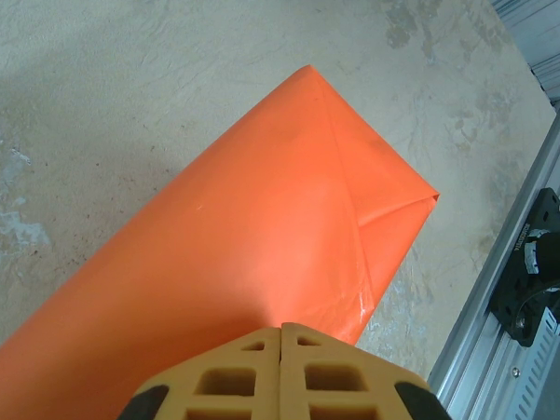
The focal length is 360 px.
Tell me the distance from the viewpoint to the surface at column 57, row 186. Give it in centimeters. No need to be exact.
21 centimeters
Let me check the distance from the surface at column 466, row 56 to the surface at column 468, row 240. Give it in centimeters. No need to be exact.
22 centimeters
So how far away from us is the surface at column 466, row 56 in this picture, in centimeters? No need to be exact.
43 centimeters
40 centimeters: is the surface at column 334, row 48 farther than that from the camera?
no
